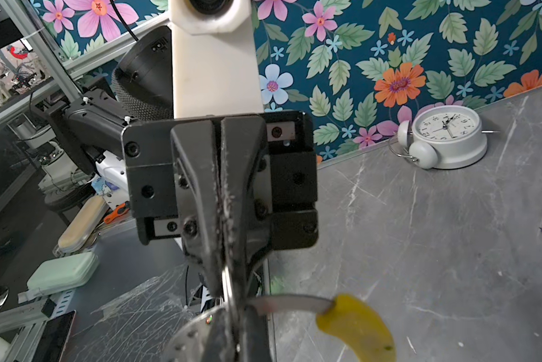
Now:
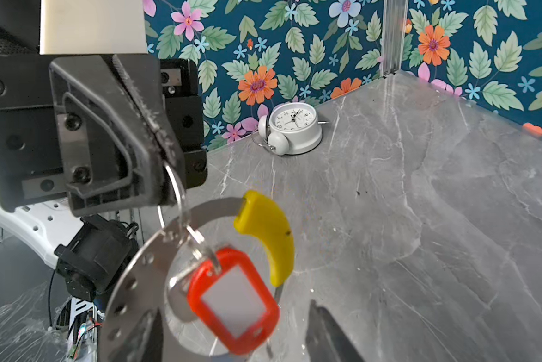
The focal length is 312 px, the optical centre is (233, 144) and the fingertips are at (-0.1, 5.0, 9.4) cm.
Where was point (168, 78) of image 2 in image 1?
[282, 132]
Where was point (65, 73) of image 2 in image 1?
[178, 143]
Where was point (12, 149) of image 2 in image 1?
[146, 197]
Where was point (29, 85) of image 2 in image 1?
[156, 147]
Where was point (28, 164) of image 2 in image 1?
[157, 209]
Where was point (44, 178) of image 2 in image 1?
[169, 220]
